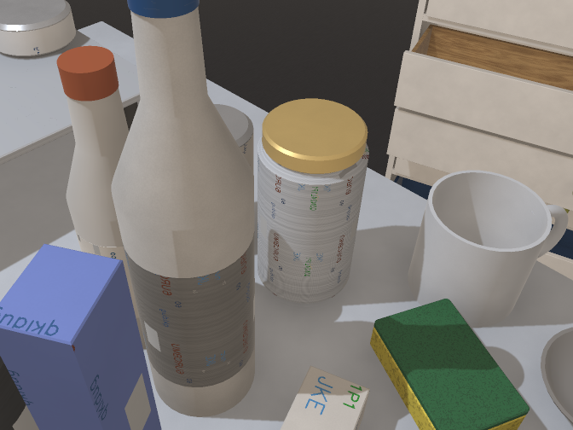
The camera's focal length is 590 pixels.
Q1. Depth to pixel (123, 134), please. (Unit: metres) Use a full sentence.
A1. The distance from the camera to pixel (123, 134) comes out to 0.345 m.

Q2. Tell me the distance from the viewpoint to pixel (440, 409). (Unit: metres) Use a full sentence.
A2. The camera is separated from pixel (440, 409) by 0.395 m.

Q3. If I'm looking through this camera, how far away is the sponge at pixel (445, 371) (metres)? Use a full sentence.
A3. Measured from the camera, the sponge at pixel (445, 371) is 0.416 m away.

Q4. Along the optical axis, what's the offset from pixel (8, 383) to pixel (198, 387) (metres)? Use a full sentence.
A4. Compared with pixel (8, 383), pixel (198, 387) is farther from the lens by 0.072 m.

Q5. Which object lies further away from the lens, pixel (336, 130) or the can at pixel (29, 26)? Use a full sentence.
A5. Out of pixel (336, 130) and the can at pixel (29, 26), the one further from the camera is the can at pixel (29, 26).

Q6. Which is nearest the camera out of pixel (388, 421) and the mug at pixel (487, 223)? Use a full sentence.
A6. Checking pixel (388, 421) against the mug at pixel (487, 223), the one with less depth is pixel (388, 421).

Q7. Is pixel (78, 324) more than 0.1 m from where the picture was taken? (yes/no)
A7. yes

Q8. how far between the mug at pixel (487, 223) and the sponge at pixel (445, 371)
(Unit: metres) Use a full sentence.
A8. The actual distance between the mug at pixel (487, 223) and the sponge at pixel (445, 371) is close to 0.156 m.

